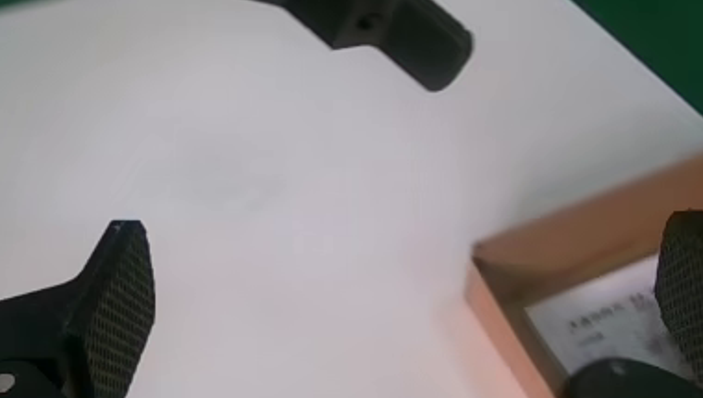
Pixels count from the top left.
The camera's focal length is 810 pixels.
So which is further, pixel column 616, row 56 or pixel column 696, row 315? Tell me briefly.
Pixel column 616, row 56 is the farther one.
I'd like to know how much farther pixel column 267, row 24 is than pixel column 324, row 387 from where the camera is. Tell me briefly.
by 235 mm
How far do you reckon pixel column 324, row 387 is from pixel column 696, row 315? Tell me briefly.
Best guess: 314 mm.
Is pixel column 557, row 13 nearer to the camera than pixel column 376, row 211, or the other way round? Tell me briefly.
Pixel column 376, row 211 is nearer the lens.
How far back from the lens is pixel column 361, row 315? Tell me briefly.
About 463 mm from the camera.
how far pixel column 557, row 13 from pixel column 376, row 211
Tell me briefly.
roughly 273 mm
